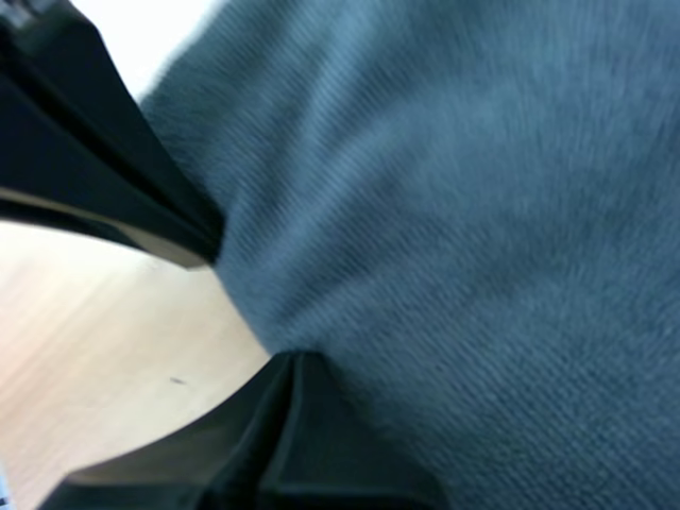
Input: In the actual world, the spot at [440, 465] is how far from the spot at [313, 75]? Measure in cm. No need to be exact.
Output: 11
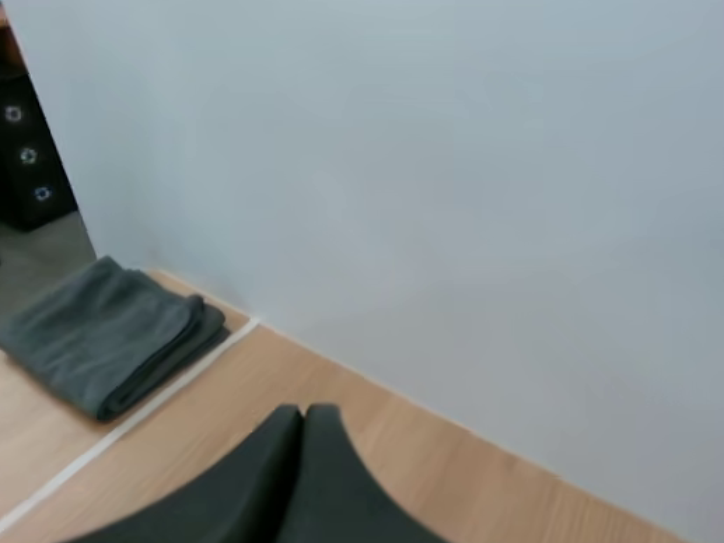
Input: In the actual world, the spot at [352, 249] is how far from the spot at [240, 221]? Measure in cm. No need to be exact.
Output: 15
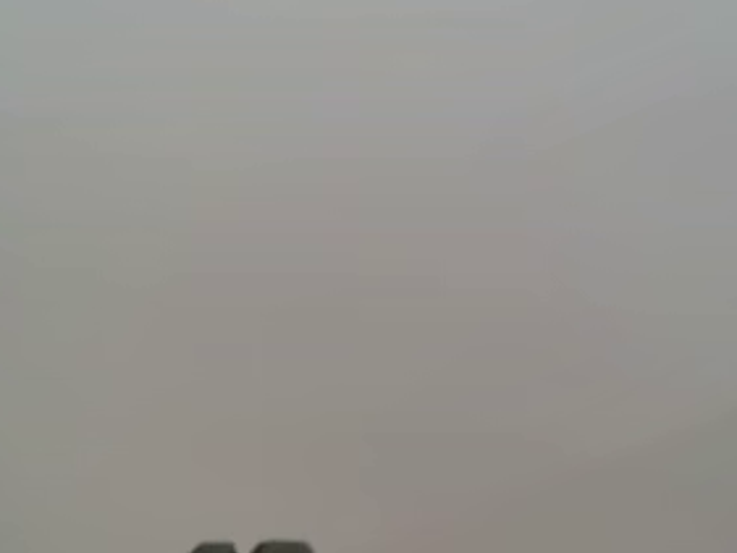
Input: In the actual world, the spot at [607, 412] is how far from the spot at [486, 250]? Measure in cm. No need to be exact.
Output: 9
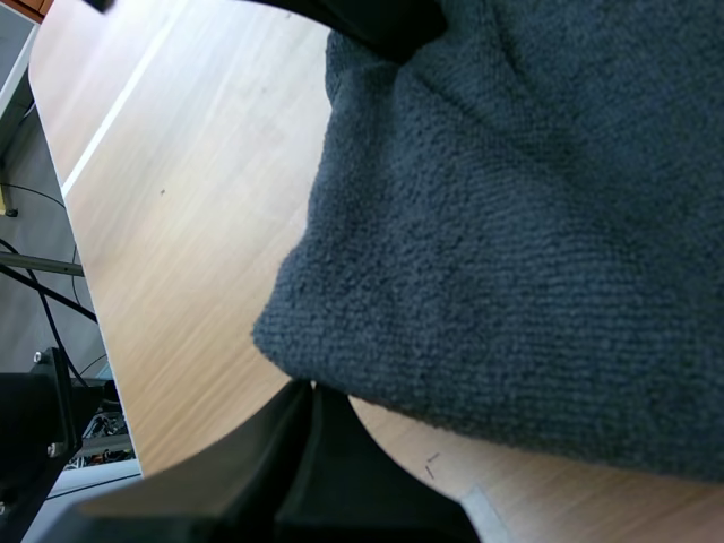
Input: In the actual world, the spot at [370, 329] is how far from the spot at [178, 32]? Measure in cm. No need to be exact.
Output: 28
